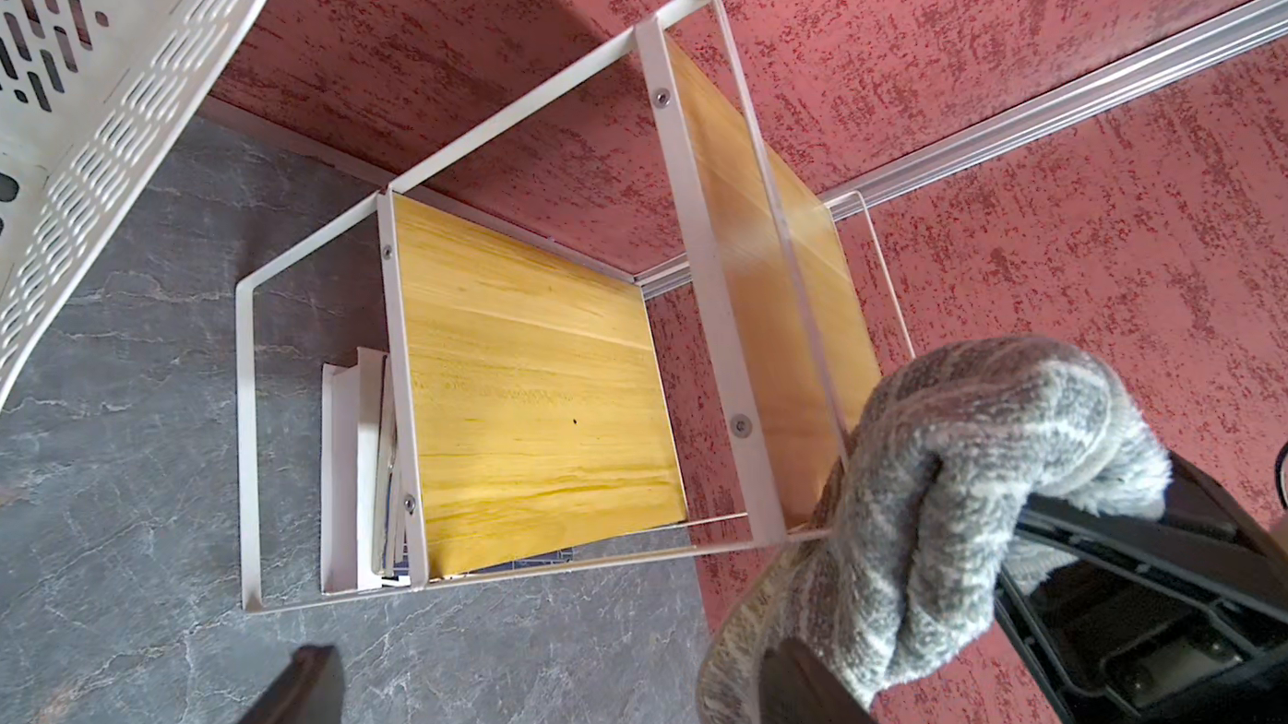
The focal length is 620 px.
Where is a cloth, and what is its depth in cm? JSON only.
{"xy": [1005, 419], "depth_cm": 15.2}
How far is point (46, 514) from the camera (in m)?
0.319
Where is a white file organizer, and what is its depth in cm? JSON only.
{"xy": [2, 27], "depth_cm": 28.2}
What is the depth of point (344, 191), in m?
0.545
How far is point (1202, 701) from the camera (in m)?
0.163
